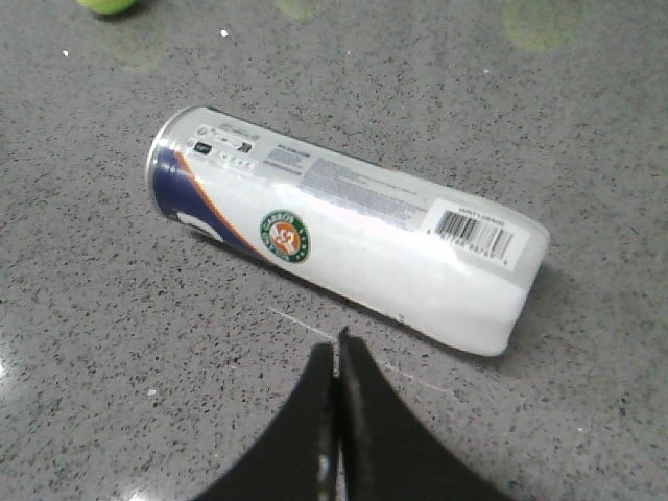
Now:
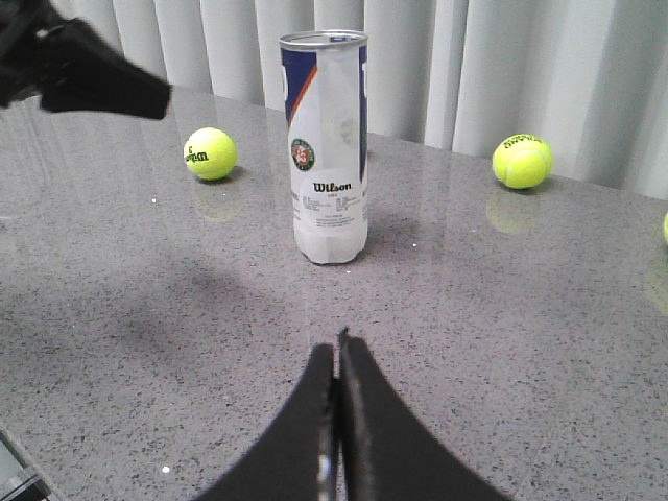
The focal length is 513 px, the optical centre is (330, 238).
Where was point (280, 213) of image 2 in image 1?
[212, 65]
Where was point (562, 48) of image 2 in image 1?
out of view
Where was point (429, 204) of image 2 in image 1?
[421, 26]
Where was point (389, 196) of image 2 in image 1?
[365, 18]
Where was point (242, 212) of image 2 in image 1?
[160, 68]
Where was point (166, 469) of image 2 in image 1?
out of view
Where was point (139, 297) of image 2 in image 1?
[29, 232]
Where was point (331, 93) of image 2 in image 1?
out of view
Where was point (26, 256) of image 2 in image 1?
out of view
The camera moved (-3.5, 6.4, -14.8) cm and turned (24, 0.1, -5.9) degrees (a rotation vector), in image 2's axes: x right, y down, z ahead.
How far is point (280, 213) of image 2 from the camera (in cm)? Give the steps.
Same point in image 1: (212, 65)
Lens distortion: small
Corrected for the turn = (212, 65) rotated by (-24, -0.1, 5.9) degrees = (224, 275)
Parallax in y = 275 - 213 = 62 px
Pixels from centre = 275 - 238 = 37 px
Depth = (focal length * move down - pixels from centre * move ahead) / parallax = (513 * 6.4 - 37 * (-14.8)) / 62 = (3283.2 - (-547.6)) / 62 = 3830.8 / 62 = 61.8 cm
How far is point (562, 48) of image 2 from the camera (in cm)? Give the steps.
Same point in image 1: out of view, so can't triangulate
Depth by eye ~ 62.3 cm
